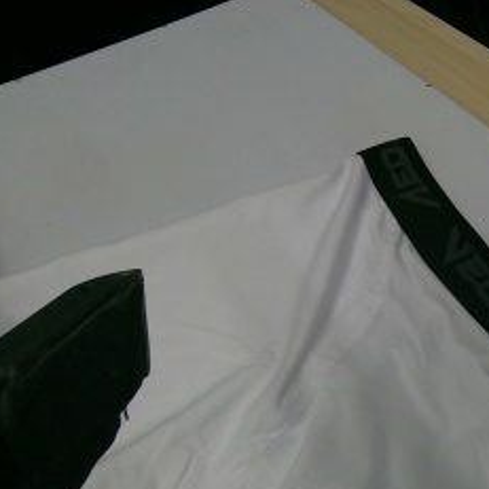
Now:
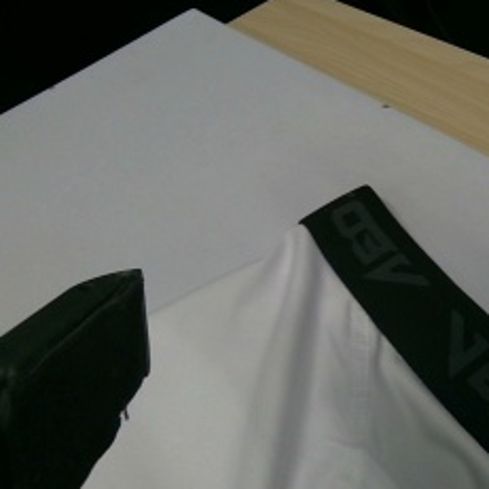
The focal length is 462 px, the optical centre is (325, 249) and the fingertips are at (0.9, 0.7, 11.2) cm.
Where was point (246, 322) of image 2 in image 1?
[312, 212]
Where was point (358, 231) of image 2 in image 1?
[397, 166]
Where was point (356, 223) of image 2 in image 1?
[397, 160]
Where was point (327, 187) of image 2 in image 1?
[373, 135]
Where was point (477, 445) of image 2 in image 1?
[455, 302]
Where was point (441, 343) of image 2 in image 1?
[442, 245]
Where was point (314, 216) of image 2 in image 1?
[368, 151]
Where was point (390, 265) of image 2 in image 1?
[416, 191]
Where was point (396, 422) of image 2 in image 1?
[406, 283]
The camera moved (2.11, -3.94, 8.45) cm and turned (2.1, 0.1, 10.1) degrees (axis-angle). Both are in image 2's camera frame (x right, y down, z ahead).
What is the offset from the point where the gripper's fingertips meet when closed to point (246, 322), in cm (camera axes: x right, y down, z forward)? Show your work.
In image 1: (312, 212)
Lens distortion: small
With the camera's turn undone = (312, 212) rotated by (-2.1, -0.1, -10.1) degrees = (306, 232)
Parallax in y = 232 - 322 = -90 px
Pixels from centre = 232 - 249 = -17 px
Depth = (focal length × move down - pixels from centre × move ahead) / parallax = (462 × (-3.94) - (-17) × 8.45) / (-90) = (-1820.28 - (-143.65)) / (-90) = -1676.63 / (-90) = 18.6 cm
Right of the camera = (x - centre x) × depth / focal length = (246 - 325) × 18.6 / 462 = -3.2 cm
Down from the camera = (y - centre y) × depth / focal length = (322 - 249) × 18.6 / 462 = 2.9 cm
Offset = (right, down, depth) - fingertips = (-3.2, 2.9, 18.6) - (0.9, 0.7, 11.2) = (-4.1, 2.2, 7.4) cm
Between the fingers? no
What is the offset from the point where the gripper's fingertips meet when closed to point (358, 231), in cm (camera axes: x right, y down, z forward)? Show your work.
In image 1: (397, 166)
Lens distortion: small
With the camera's turn undone = (397, 166) rotated by (-2.1, -0.1, -10.1) degrees = (382, 172)
Parallax in y = 172 - 231 = -59 px
Pixels from centre = 172 - 249 = -77 px
Depth = (focal length × move down - pixels from centre × move ahead) / parallax = (462 × (-3.94) - (-77) × 8.45) / (-59) = (-1820.28 - (-650.65)) / (-59) = -1169.63 / (-59) = 19.8 cm
Right of the camera = (x - centre x) × depth / focal length = (358 - 325) × 19.8 / 462 = 1.4 cm
Down from the camera = (y - centre y) × depth / focal length = (231 - 249) × 19.8 / 462 = -0.8 cm
Offset = (right, down, depth) - fingertips = (1.4, -0.8, 19.8) - (0.9, 0.7, 11.2) = (0.5, -1.5, 8.6) cm
Between the fingers? no
